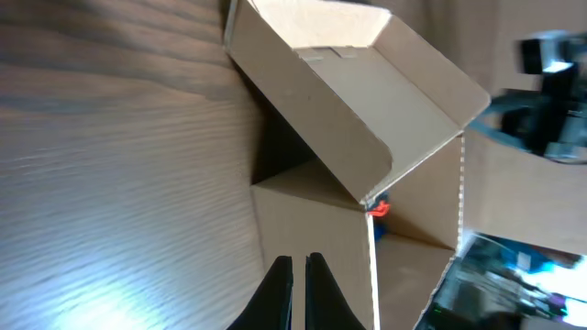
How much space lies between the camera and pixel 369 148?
15.1 cm

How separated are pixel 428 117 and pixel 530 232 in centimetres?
86.1

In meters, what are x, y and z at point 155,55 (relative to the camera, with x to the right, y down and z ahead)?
(-0.079, -0.062, 0.166)

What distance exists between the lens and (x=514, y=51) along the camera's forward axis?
71.9 cm

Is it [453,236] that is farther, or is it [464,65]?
[464,65]

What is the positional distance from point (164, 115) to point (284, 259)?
127 millimetres

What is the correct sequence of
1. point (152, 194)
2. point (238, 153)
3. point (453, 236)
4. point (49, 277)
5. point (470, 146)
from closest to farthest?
point (49, 277), point (152, 194), point (238, 153), point (453, 236), point (470, 146)

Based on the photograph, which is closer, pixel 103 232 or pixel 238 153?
pixel 103 232

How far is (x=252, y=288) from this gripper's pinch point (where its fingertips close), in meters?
0.17

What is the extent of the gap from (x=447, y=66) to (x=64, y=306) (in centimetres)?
33.6

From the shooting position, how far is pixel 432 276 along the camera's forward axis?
29.8 cm

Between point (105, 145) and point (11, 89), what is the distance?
0.04 m

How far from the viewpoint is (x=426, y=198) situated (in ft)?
1.10

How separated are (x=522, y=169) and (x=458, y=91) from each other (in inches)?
27.76

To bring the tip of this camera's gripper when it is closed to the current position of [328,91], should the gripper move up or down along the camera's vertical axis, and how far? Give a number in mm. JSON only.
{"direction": "up", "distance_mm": 73}

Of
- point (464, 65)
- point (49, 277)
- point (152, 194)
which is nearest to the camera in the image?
point (49, 277)

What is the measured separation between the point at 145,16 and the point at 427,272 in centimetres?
32.2

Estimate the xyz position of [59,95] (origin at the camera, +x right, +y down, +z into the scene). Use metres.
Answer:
(-0.110, -0.032, 0.136)

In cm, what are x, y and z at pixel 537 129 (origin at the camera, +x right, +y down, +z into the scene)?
(26.6, -4.0, 32.3)

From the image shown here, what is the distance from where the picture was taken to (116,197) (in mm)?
159

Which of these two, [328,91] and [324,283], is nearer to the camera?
[324,283]

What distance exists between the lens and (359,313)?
0.19 meters

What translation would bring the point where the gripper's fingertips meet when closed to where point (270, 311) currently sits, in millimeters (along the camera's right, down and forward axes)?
(-4, -4, -35)

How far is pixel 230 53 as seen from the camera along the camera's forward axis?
0.20 metres

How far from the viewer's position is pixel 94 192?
15.1cm

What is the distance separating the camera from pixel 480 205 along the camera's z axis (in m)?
0.91

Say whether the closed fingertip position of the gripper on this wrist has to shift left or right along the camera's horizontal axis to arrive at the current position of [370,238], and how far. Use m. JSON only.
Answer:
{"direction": "right", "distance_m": 0.043}
